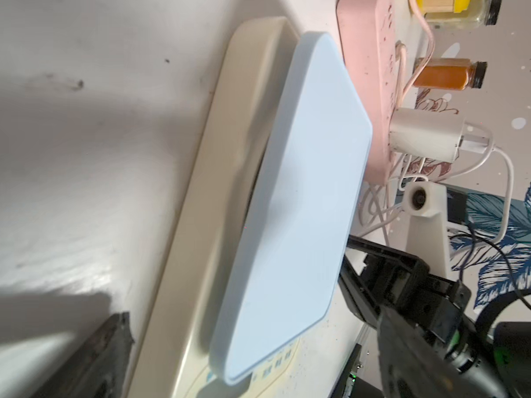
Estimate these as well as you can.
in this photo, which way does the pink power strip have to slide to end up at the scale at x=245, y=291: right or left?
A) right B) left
B)
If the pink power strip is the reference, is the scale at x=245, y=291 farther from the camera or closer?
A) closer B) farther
A)
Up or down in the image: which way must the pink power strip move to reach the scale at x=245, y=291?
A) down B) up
A)
